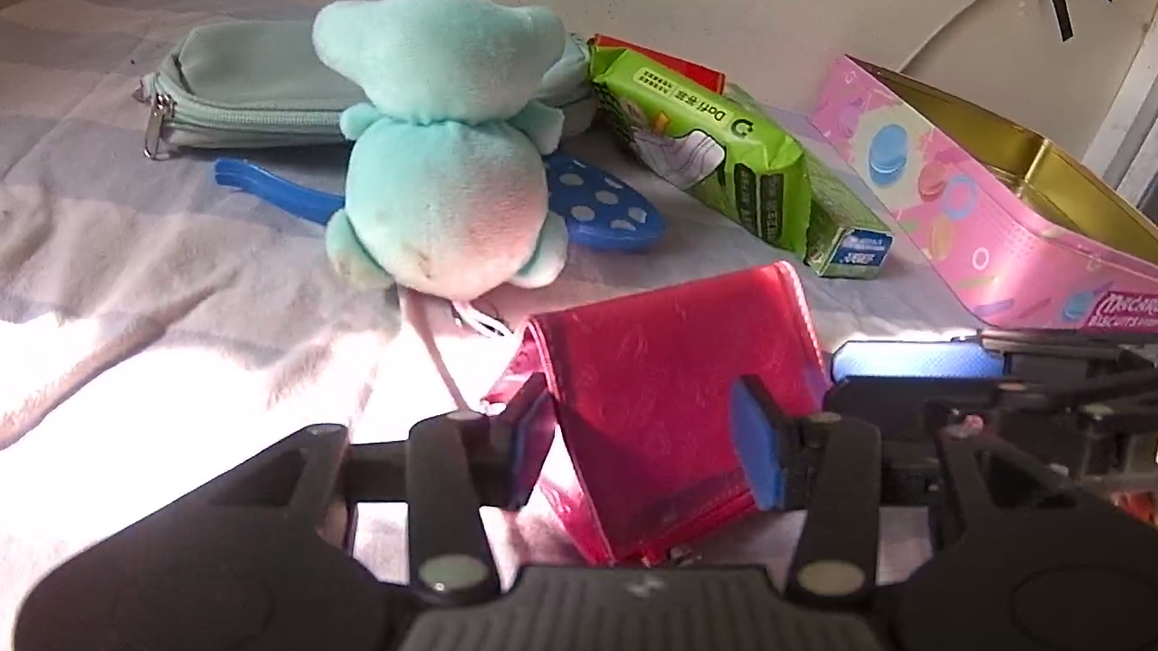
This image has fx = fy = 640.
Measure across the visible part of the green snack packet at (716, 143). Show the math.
Real size ≈ 12.3 cm
Opposite edges: (590, 66), (811, 202)
Size in pixels = √((811 - 590)² + (202 - 66)²) = 259 px
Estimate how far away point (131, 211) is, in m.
0.191
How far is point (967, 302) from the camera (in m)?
0.338
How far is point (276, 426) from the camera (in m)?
0.152
